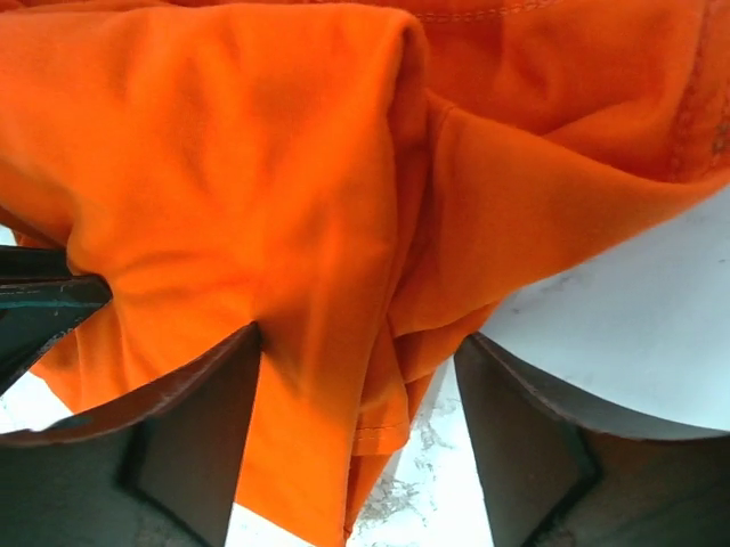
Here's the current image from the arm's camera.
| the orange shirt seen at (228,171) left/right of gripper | left |
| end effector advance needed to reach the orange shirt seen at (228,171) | 27 millimeters |
